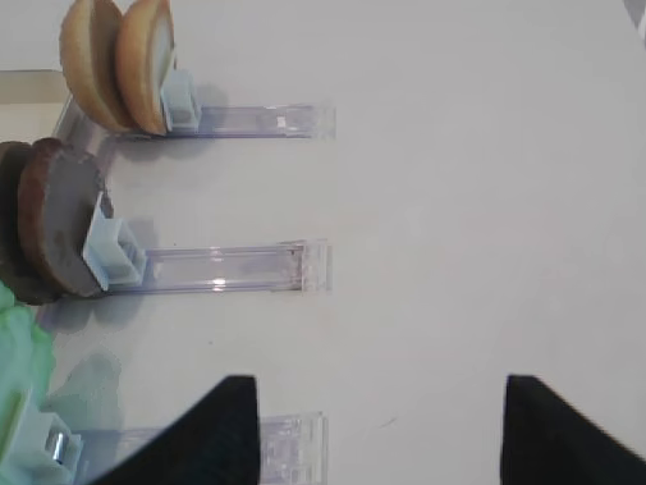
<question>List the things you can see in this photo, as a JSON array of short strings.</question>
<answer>["toy buns", "toy meat patties", "green toy lettuce", "clear plastic rails", "white plastic pushers", "white table", "black gripper fingers"]</answer>
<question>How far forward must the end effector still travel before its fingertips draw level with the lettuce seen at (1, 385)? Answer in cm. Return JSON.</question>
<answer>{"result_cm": 14.5}</answer>
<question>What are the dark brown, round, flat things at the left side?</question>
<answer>Toy burger patties</answer>
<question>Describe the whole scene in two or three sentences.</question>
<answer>A white tabletop is seen from above, with three clear plastic rails on the left side, each with a white block on it. The blocks sit against what look like toy burger ingredients: tan buns, dark brown patties and green lettuce. Two black gripper fingers reach in from the bottom of the view, and the right side of the table is mostly empty.</answer>
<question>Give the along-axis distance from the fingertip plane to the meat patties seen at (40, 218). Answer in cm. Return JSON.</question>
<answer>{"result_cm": 20.9}</answer>
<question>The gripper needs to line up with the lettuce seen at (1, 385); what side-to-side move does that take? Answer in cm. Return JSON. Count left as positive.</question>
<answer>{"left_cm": 17.1}</answer>
